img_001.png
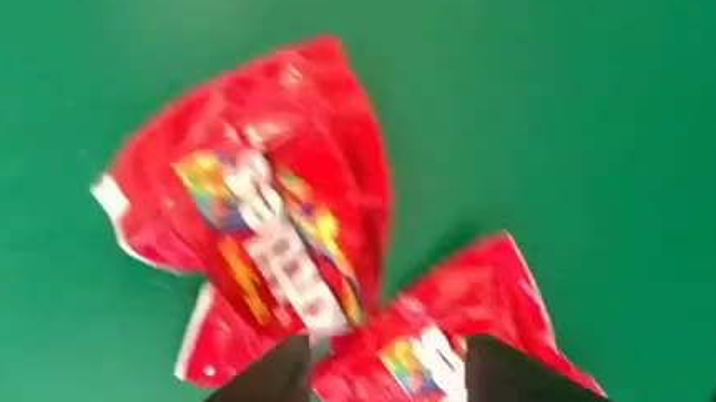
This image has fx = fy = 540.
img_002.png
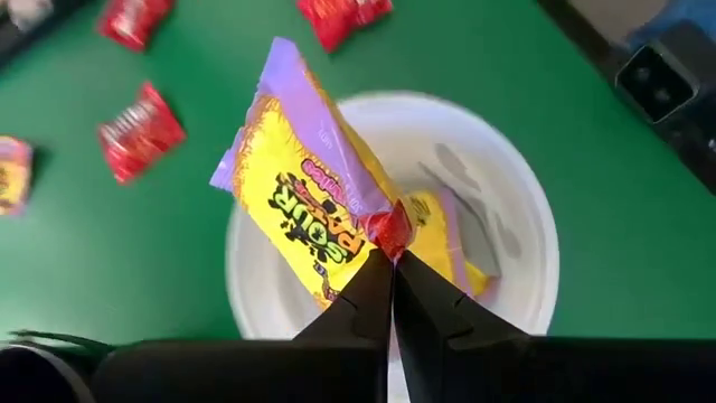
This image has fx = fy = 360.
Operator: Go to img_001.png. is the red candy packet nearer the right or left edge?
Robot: left
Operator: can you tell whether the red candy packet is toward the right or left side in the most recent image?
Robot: left
